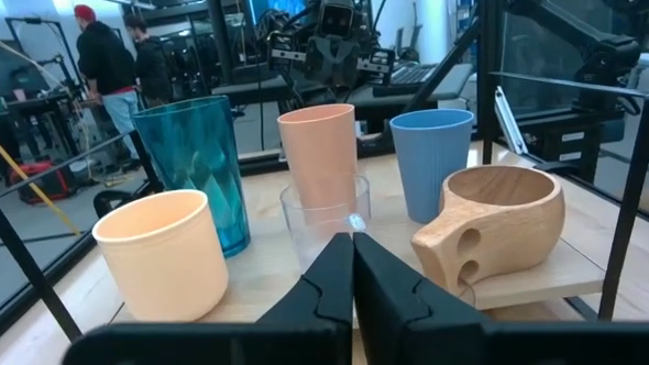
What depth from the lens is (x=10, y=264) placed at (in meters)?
2.614

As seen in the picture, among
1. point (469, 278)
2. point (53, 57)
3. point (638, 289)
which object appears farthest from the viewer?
point (53, 57)

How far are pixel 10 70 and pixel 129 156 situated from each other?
1.465 meters

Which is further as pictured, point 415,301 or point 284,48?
point 284,48

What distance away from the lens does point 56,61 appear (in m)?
4.221

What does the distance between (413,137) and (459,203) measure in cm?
8.8

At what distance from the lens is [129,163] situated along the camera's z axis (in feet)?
14.854

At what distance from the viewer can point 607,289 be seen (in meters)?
0.268

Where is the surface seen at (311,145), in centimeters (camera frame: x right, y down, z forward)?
(-1.2, -3.4, 33.0)

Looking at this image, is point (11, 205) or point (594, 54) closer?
point (594, 54)

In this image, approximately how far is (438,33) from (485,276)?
4467 millimetres

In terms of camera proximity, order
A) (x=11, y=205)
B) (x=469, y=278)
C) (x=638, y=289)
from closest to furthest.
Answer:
(x=469, y=278) < (x=638, y=289) < (x=11, y=205)

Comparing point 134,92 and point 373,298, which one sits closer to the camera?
point 373,298

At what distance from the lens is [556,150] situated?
2.543 feet

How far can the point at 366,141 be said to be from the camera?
0.789 meters

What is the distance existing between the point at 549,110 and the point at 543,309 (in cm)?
67.8

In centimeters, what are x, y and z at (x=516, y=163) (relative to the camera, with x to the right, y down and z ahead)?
(33.2, -3.3, 61.8)

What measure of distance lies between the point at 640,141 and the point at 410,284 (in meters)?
0.242

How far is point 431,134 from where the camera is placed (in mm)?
327

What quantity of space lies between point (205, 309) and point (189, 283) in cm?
3.2

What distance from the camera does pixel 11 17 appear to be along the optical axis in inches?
165.13

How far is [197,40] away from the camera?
435.3 centimetres

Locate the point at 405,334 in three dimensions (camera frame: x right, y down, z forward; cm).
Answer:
(1.3, 2.5, 5.9)
